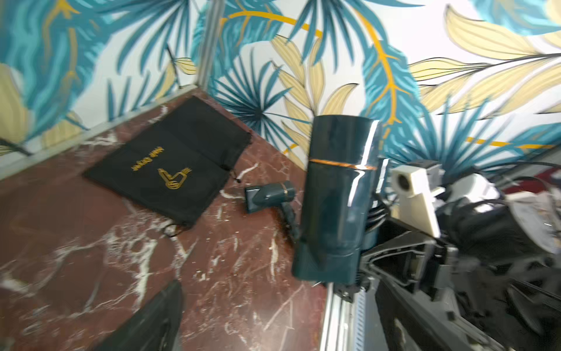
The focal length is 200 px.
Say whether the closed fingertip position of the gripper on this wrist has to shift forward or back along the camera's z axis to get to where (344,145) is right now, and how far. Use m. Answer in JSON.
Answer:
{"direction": "forward", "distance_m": 0.073}

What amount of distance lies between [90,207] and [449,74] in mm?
902

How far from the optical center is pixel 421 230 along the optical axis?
0.790 ft

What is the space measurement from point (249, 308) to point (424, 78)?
0.72m

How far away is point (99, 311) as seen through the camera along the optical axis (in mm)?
325

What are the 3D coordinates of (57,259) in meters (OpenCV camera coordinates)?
(-0.379, 0.134, 0.334)

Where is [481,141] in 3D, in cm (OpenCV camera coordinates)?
(60.5, -9.5, 59.0)

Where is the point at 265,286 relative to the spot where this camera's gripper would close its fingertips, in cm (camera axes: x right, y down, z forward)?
(-3.5, 20.3, 38.1)

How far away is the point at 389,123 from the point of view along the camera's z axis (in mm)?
648

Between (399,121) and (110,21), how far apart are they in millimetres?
784

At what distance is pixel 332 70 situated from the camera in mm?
617

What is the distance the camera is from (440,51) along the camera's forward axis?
50.7 centimetres

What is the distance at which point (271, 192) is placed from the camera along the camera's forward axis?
563 mm

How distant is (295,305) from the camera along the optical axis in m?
0.49

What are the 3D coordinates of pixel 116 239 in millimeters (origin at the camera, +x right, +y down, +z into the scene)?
(-322, 120, 386)

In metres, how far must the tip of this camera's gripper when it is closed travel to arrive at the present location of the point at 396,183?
0.22

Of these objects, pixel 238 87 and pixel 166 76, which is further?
pixel 238 87

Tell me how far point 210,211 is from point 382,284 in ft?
1.58

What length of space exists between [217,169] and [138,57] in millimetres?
331

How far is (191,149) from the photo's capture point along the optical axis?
0.57 metres

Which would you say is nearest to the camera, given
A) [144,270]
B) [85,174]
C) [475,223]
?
[475,223]

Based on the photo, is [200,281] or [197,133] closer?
[200,281]

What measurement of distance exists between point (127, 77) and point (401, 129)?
815mm

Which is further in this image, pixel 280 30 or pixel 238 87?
pixel 238 87

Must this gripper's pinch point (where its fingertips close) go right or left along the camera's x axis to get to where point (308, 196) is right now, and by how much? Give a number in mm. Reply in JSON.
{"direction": "right", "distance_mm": 28}

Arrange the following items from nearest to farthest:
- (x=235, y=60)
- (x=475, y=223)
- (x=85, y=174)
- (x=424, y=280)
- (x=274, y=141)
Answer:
1. (x=424, y=280)
2. (x=475, y=223)
3. (x=85, y=174)
4. (x=235, y=60)
5. (x=274, y=141)

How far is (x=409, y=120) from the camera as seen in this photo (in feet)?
2.04
